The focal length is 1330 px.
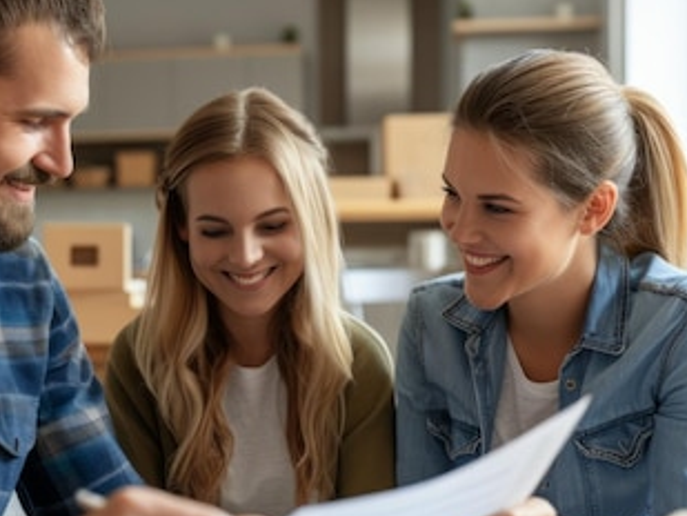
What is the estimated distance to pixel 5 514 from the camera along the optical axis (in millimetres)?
1239

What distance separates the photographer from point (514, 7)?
700cm

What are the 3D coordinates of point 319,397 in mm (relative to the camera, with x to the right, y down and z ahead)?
(-31, 178, 1701)

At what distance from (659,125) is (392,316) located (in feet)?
4.03

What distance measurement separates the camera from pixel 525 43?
703 cm

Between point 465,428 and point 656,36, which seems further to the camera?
point 656,36

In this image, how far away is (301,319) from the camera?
177 cm

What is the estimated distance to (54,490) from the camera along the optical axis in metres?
1.19

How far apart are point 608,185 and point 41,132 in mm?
756

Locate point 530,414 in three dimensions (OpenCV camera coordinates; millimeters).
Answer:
(222, 188, 1607)

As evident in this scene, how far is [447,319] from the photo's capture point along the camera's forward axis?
5.40 feet

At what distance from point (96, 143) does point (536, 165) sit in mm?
7300

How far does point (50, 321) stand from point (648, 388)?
67 centimetres

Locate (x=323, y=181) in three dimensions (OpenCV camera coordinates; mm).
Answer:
(-29, -108, 1885)

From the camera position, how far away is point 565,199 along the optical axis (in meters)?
1.62

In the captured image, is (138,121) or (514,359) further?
(138,121)

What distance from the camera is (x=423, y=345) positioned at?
164 cm

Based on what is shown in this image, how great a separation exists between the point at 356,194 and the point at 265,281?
8.13 feet

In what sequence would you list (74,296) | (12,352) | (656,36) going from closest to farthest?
(12,352), (74,296), (656,36)

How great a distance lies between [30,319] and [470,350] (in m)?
0.62

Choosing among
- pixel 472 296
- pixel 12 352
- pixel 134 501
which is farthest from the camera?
pixel 472 296

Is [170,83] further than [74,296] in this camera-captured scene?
Yes

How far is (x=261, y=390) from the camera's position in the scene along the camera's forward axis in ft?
5.88
